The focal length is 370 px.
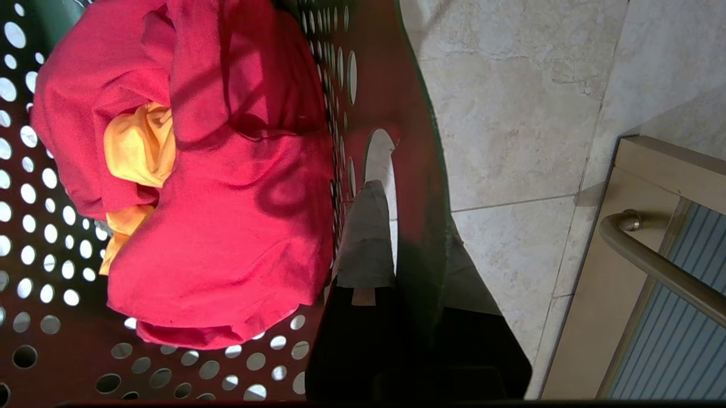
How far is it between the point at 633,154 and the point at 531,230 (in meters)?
0.176

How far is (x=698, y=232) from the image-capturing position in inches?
17.76

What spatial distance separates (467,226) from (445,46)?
0.850ft

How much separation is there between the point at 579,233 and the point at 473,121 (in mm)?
295

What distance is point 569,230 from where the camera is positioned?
60.0 cm

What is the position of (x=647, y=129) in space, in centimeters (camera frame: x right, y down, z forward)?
(42.6, -10.9, 54.8)

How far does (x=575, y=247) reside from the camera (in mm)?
617

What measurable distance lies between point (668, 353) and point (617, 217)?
20.4 centimetres

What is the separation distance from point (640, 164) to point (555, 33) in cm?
22.3

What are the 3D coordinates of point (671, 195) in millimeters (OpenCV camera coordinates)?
(397, -8, 470)

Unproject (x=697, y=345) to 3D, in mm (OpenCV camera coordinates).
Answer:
(434, 190, 472)

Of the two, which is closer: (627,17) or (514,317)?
(627,17)

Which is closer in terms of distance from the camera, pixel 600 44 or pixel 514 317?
pixel 600 44

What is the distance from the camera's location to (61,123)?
237 mm

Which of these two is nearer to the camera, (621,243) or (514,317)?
(621,243)

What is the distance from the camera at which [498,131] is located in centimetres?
49.9

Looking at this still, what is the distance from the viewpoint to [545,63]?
0.473m

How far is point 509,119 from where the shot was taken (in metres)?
0.494

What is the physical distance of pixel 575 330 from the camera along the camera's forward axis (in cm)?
67.2

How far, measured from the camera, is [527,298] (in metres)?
0.645

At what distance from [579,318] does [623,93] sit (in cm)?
39.6
